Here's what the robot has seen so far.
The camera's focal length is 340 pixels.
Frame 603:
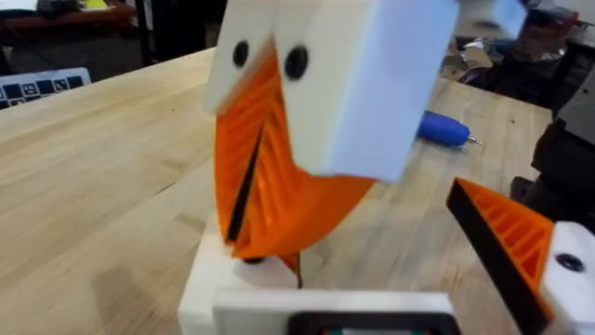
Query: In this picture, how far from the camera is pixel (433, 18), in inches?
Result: 3.8
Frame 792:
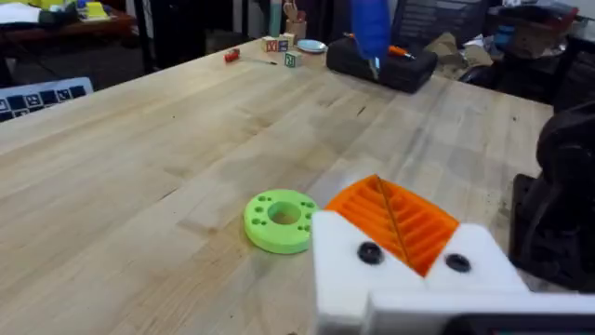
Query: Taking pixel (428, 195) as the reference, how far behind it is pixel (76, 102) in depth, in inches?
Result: 4.2
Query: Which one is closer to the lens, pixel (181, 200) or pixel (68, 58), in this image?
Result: pixel (181, 200)
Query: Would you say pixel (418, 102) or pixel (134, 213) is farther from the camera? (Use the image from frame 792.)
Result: pixel (418, 102)
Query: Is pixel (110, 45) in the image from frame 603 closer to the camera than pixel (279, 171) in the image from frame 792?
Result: no
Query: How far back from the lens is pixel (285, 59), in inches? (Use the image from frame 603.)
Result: 4.6
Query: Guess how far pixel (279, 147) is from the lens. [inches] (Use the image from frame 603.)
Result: 5.1
